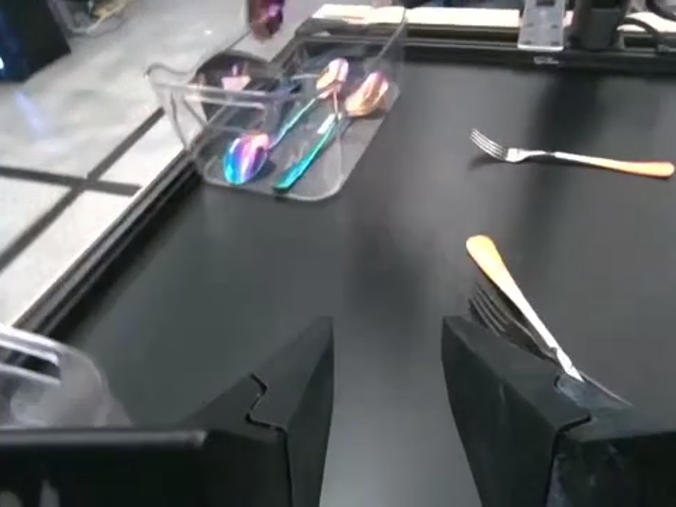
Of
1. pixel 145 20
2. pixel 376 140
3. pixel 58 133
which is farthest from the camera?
pixel 145 20

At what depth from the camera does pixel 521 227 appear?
0.35 m

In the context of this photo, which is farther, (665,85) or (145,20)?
(145,20)

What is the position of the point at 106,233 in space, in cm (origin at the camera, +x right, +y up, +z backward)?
(-19.0, 1.7, -37.6)

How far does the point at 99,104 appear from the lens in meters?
2.36

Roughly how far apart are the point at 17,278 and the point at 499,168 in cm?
167.4

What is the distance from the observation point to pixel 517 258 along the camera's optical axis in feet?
1.09

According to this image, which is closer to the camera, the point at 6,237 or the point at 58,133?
the point at 6,237

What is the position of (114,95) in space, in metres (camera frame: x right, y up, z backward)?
(-1.176, 0.836, -2.420)

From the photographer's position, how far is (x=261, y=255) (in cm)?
36.4

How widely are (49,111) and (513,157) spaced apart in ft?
8.63

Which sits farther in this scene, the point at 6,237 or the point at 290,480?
the point at 6,237

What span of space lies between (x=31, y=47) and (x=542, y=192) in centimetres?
316.1

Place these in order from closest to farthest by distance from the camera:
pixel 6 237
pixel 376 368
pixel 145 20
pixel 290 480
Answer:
pixel 290 480
pixel 376 368
pixel 6 237
pixel 145 20

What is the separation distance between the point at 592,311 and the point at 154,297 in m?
0.31

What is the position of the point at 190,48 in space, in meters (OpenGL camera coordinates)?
(-0.876, 1.221, -2.733)

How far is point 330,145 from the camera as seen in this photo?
0.43m

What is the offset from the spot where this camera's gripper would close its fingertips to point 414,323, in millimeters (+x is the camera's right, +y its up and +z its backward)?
(39, -26, -195)

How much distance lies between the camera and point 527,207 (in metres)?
0.37

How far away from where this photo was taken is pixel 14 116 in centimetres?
236.8

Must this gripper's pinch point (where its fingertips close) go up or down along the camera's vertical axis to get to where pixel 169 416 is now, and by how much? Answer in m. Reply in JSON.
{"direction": "down", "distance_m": 0.079}

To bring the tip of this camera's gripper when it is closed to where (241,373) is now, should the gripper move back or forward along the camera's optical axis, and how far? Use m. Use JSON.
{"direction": "forward", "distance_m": 0.183}

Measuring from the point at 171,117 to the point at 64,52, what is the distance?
10.190 ft

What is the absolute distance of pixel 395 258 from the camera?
1.135ft

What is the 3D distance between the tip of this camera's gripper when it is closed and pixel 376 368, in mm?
183

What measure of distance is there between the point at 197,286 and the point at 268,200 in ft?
0.34

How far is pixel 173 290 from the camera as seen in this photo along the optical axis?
1.138 ft
